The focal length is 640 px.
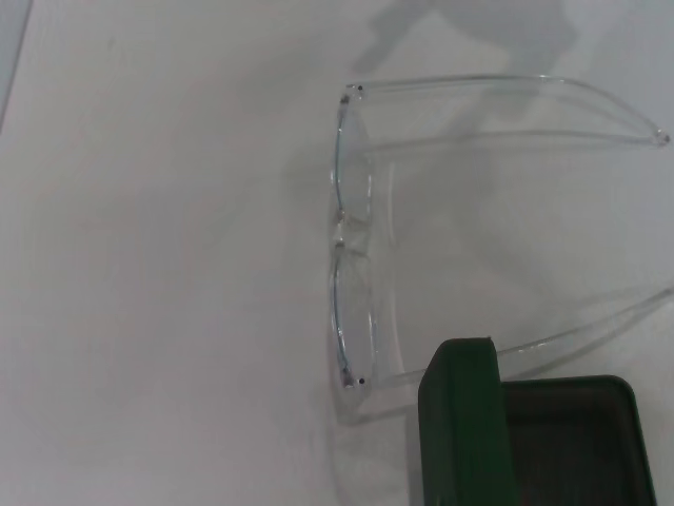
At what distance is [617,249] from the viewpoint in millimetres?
286

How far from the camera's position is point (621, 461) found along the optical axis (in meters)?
0.254

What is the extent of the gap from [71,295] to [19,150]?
12.4 centimetres

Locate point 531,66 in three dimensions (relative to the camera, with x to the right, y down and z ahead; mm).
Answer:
(104, -98, 333)

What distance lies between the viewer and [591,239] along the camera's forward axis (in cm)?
29.1

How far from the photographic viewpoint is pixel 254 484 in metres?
0.300

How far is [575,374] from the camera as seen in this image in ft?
0.895

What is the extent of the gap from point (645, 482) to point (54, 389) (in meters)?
0.293

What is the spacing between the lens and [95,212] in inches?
15.45

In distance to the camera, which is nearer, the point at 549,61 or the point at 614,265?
the point at 614,265

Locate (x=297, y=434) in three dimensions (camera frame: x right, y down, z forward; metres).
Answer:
(-0.015, 0.084, 0.302)

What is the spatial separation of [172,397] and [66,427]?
63 mm

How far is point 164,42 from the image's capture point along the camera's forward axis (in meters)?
0.427

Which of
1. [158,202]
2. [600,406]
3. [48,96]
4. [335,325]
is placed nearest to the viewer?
[600,406]

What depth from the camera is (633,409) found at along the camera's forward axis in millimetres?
258

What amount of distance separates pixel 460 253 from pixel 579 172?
0.067 metres

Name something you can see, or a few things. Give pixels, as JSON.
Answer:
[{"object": "green glasses case", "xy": [527, 444]}, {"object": "clear glasses", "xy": [358, 221]}]

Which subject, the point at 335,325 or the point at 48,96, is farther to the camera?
the point at 48,96
